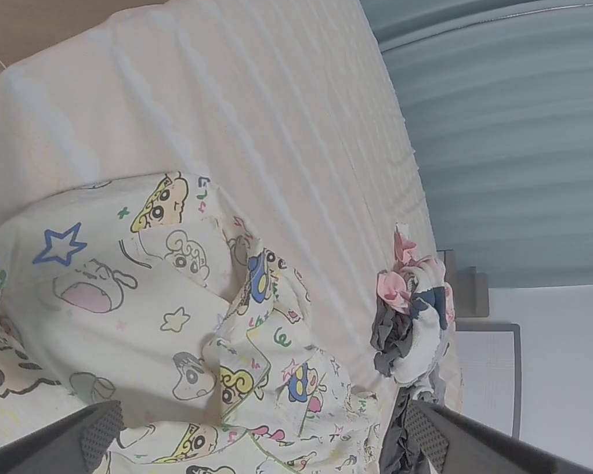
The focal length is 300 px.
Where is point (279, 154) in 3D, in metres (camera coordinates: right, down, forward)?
(-0.019, -0.096, 0.342)

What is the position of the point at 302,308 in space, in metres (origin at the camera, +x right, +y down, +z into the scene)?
(0.007, 0.074, 0.305)

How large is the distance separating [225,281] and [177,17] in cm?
25.7

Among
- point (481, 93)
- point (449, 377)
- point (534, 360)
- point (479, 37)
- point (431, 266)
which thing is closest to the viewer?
point (431, 266)

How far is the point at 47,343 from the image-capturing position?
0.12 meters

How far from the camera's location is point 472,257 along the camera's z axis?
1.83 m

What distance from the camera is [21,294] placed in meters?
0.12

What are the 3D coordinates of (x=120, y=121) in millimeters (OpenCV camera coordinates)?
(-120, -83, 183)

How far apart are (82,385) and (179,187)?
6.11 inches

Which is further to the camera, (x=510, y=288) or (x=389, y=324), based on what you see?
(x=510, y=288)

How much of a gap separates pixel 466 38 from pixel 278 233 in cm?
118.4

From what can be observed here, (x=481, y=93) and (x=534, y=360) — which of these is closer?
(x=481, y=93)

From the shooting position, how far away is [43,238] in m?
0.13

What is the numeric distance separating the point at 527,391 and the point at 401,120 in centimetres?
163.3

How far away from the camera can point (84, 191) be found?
0.16m

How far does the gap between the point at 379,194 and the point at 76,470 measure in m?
0.65

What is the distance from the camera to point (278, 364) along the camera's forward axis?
0.836ft

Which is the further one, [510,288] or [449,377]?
[510,288]

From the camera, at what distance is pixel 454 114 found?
1.21 m

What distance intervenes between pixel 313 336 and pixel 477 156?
1.38 meters

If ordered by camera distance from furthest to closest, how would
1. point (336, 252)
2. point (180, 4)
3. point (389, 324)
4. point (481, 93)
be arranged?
point (481, 93) → point (389, 324) → point (336, 252) → point (180, 4)

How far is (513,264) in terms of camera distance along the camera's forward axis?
173.8 centimetres

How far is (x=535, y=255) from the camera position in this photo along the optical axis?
161.2cm
